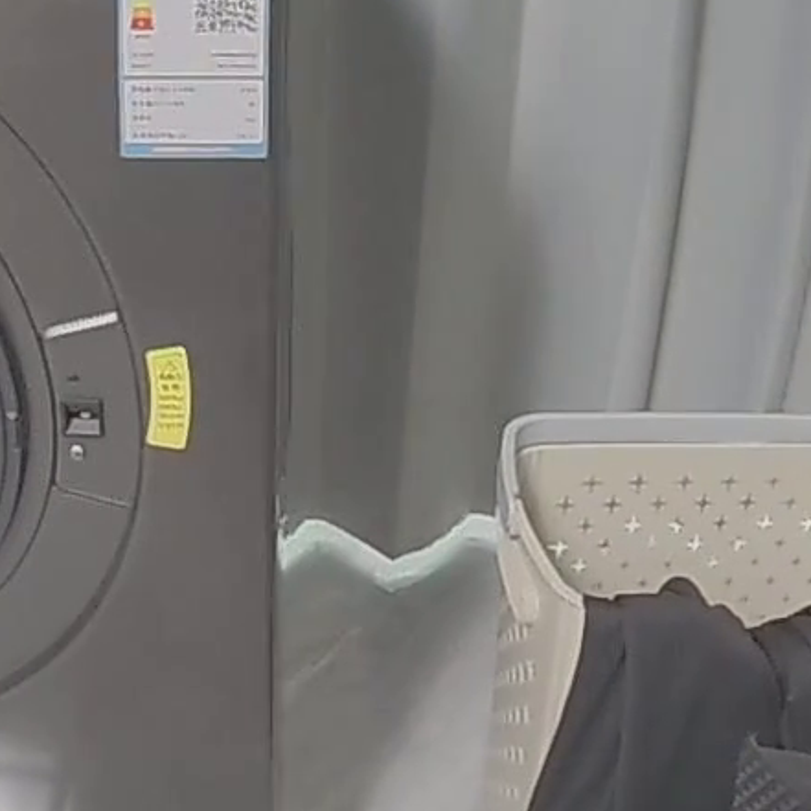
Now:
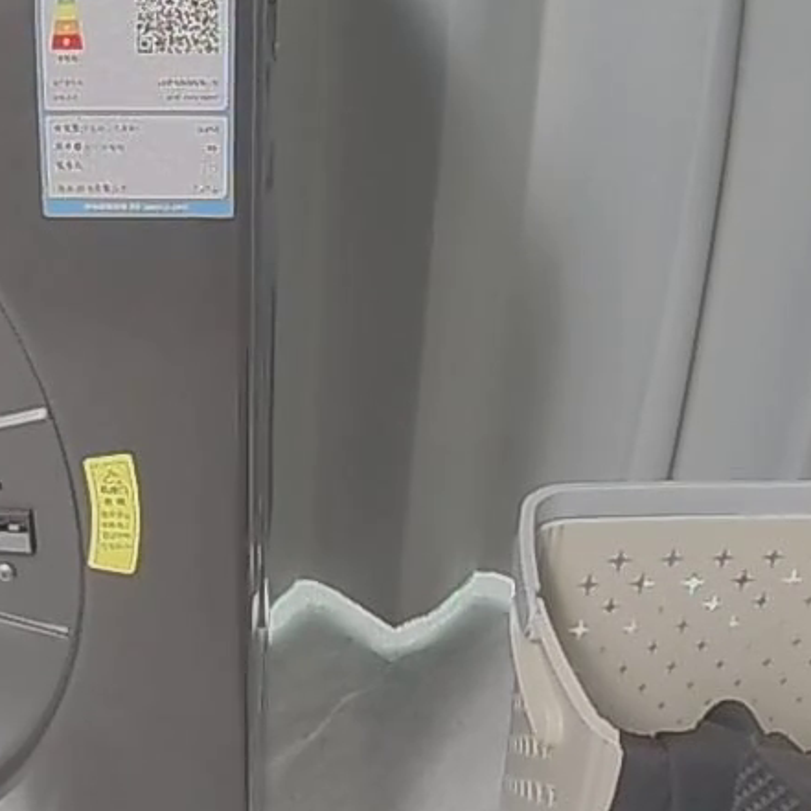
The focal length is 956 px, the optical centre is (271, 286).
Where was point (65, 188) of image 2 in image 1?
[138, 135]
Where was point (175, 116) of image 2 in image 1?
[224, 81]
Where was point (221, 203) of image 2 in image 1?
[259, 149]
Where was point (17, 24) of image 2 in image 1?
[102, 10]
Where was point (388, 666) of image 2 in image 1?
[390, 599]
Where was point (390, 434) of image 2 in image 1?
[390, 389]
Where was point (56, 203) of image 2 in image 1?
[131, 146]
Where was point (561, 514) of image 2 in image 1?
[540, 438]
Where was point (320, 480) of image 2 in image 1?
[327, 424]
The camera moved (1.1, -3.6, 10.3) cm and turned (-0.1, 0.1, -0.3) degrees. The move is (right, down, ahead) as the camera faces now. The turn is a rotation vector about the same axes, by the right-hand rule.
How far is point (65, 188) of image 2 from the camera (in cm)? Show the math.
Match in image 1: (138, 135)
Lens distortion: small
With the camera's turn undone = (138, 135) rotated by (0.1, -0.1, 0.3) degrees = (137, 133)
Disparity in x = 137 − 65 = 72 px
Pixels from centre = 137 − 271 = -134 px
Depth = (focal length × move right − pixels from centre × move ahead) ÷ disparity = (956 × 1.1 − (-134) × 10.3) ÷ 72 = (1051.6 − (-1380.2)) ÷ 72 = 2431.8 ÷ 72 = 33.8 cm
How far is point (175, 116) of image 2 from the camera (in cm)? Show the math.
Match in image 1: (224, 81)
Lens distortion: small
With the camera's turn undone = (224, 81) rotated by (0.1, -0.1, 0.3) degrees = (223, 79)
Disparity in x = 223 − 175 = 48 px
Pixels from centre = 223 − 271 = -48 px
Depth = (focal length × move right − pixels from centre × move ahead) ÷ disparity = (956 × 1.1 − (-48) × 10.3) ÷ 48 = (1051.6 − (-494.4)) ÷ 48 = 1546 ÷ 48 = 32.2 cm
